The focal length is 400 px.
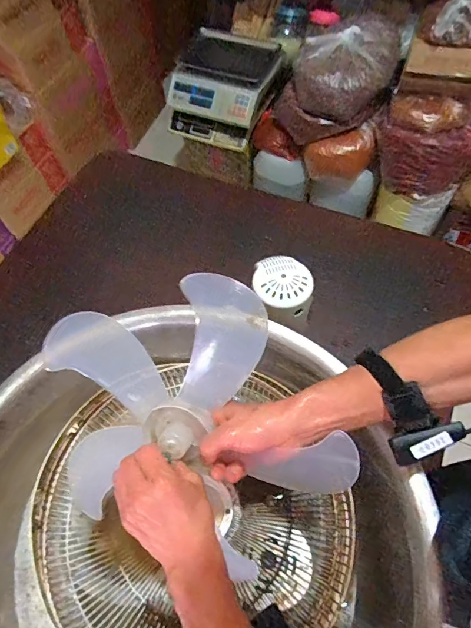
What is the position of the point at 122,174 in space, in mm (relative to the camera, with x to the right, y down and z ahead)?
(-269, -329, 955)

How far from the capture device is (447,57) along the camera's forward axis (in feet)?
3.553

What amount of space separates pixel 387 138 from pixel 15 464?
1269 millimetres

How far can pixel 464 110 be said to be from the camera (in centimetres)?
115.2

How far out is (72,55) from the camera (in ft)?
5.040

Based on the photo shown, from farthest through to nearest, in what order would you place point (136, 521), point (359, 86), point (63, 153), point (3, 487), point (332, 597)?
point (63, 153)
point (359, 86)
point (3, 487)
point (332, 597)
point (136, 521)

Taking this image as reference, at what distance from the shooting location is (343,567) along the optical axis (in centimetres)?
49.5

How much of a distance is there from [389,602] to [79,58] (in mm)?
1862

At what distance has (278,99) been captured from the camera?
1.312 m

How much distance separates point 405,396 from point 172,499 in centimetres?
24.9

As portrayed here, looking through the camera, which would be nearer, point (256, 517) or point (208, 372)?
point (256, 517)

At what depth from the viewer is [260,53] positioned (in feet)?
4.249

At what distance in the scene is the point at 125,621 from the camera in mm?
534

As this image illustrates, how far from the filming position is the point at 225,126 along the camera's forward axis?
1423mm

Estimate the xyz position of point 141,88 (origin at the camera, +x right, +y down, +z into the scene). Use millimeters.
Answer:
(-439, -1040, 1888)

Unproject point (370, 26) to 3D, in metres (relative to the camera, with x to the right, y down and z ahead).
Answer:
(0.384, -0.823, 1.219)

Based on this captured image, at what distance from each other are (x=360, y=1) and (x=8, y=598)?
1711 mm

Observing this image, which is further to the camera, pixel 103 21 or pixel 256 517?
pixel 103 21

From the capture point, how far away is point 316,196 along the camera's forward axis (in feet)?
4.825

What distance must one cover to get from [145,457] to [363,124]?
1.213 m

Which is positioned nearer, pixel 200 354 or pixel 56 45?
pixel 200 354

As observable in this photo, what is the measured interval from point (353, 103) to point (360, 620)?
1.264m

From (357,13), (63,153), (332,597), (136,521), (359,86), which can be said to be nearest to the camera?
(136,521)
